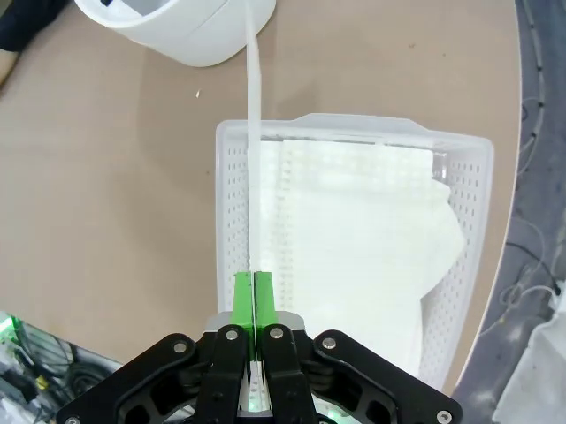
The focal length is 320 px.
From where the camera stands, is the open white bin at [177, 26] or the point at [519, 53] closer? The open white bin at [177, 26] is in front.
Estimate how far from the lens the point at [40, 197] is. It's roughly 0.356 metres from the lens.
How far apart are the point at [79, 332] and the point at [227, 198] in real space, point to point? About 0.354 metres apart.
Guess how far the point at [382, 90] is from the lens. That's 0.273 metres.
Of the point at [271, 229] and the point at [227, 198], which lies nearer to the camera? The closer one is the point at [227, 198].
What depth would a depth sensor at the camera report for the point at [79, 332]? Roughly 0.397 metres.
